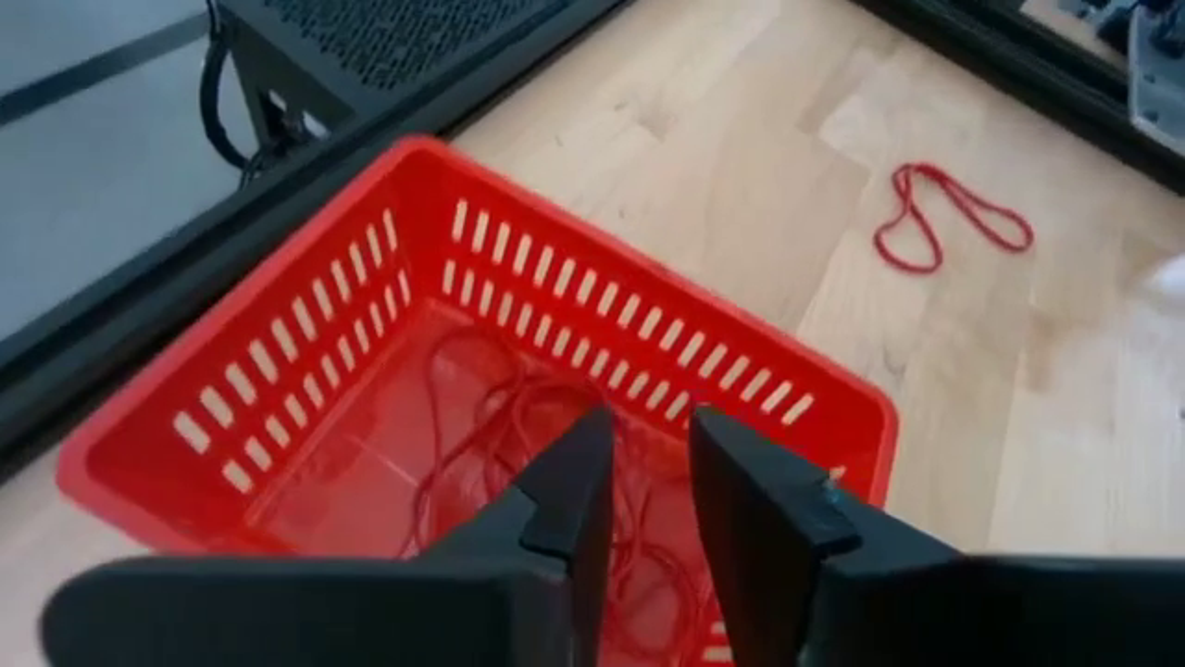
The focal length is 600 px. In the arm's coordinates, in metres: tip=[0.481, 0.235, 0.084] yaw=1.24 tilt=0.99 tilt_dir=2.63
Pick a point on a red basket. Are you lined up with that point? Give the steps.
Red basket: pixel (241, 445)
Spot straight below the gripper: (563, 561)
Error right in the image ≈ -0.086 m
Error up in the image ≈ 0.016 m
Image right, in the arm's axes = (cos(yaw), sin(yaw)) = (cos(1.24), sin(1.24)) = (0.325, 0.946)
Image up, in the arm's axes = (-sin(yaw), cos(yaw)) = (-0.946, 0.325)
Move = error right × image right + error up × image up = -0.086 × (0.325, 0.946) + 0.016 × (-0.946, 0.325) = (-0.043, -0.076) m
Target = tip + move = (0.481, 0.235) + (-0.043, -0.076) = (0.438, 0.159) m
Distance to move = √((-0.043)² + (-0.076)²) = 0.087 m
Lined up (within 0.02 m)? 0.087 ≥ 0.02, so no
